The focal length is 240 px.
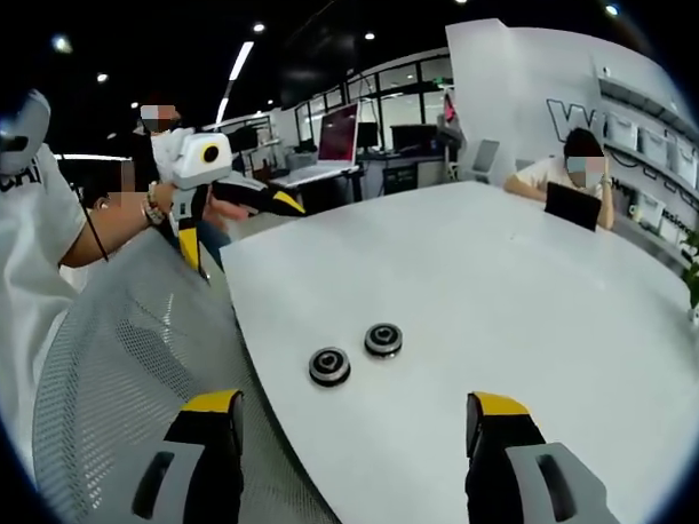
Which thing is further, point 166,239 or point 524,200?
point 524,200

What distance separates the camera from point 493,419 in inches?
2.69

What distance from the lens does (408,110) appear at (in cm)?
334.0

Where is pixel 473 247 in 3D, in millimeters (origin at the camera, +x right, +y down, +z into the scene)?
(256, -33, 457)

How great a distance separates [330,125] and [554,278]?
3.096 ft

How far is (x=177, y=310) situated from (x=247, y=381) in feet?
0.408

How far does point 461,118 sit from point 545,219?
2.073m

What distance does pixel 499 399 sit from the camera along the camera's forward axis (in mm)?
81

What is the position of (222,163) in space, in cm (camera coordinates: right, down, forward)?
(-16.4, -13.0, 26.3)

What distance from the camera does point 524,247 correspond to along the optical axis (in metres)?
0.443

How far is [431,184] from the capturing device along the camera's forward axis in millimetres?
2415

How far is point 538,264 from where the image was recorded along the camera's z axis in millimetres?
379

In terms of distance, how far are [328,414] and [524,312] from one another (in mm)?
294

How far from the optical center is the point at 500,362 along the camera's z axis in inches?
8.59

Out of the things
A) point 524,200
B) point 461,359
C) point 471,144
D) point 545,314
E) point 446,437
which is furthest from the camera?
point 471,144

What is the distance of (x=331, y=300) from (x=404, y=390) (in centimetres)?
17.8

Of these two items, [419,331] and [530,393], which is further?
[419,331]

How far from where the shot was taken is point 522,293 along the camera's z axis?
12.37 inches

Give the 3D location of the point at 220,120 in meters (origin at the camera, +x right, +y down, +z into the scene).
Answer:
(-3.094, -3.430, 4.470)

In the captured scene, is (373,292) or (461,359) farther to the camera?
(373,292)

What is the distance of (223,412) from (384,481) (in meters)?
0.149

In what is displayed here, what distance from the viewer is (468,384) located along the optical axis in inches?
8.01

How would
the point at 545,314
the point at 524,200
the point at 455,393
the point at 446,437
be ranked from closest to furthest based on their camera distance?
the point at 446,437, the point at 455,393, the point at 545,314, the point at 524,200
